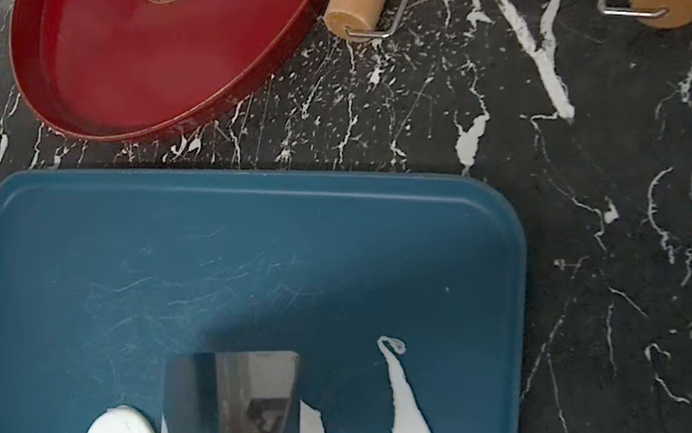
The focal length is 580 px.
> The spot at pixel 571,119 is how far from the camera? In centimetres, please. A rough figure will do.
30
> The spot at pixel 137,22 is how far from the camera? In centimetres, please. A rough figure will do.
44
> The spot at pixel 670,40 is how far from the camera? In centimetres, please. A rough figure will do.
29
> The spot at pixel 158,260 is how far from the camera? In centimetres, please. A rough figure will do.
35
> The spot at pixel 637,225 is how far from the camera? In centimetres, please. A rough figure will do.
27
